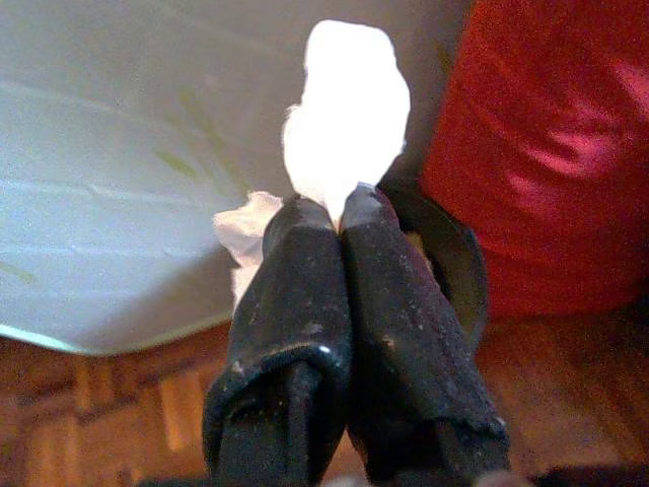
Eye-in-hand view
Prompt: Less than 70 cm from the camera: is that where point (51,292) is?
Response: yep

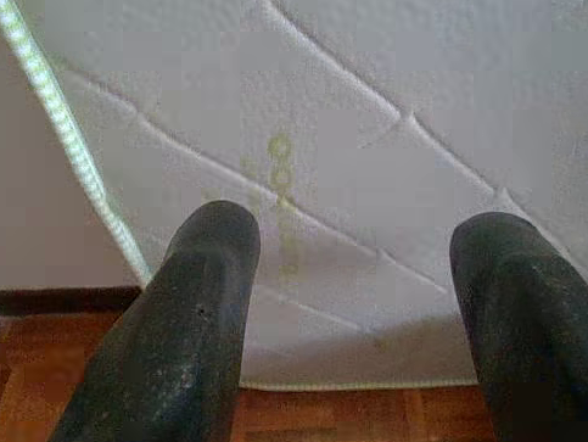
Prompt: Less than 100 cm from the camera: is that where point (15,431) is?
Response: yep

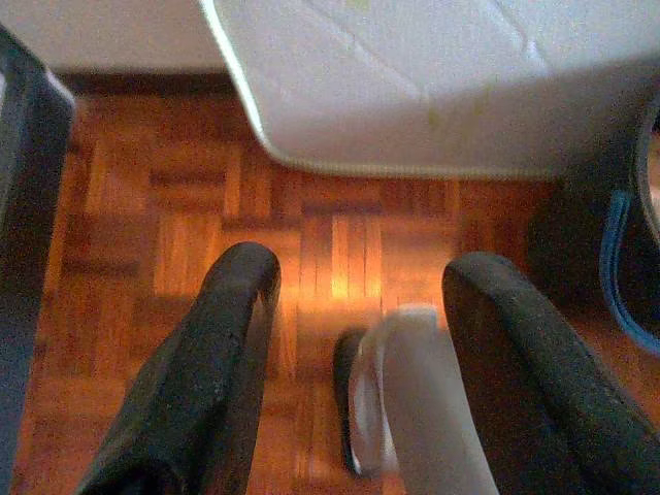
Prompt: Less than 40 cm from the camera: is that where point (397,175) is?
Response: nope

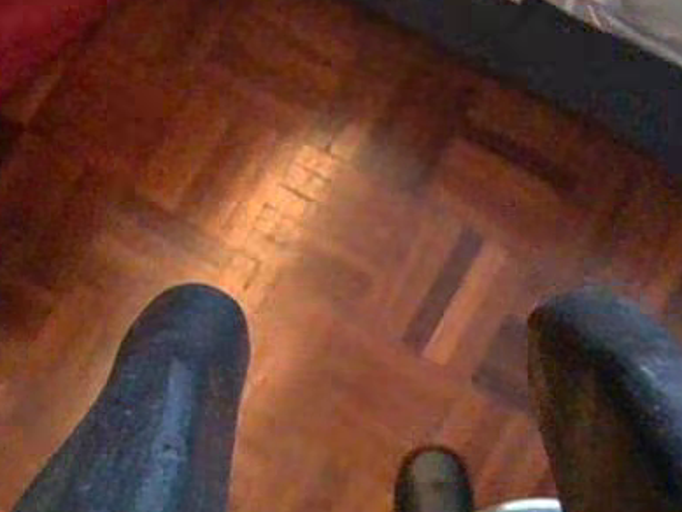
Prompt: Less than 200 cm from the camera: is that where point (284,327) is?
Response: yep

